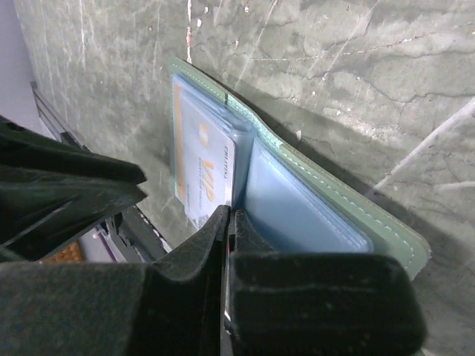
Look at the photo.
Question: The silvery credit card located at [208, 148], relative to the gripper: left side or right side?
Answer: left

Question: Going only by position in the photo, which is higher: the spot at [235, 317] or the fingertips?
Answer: the fingertips

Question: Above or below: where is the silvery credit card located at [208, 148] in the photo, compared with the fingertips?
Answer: above

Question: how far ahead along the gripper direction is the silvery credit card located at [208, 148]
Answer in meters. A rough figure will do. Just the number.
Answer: 0.03

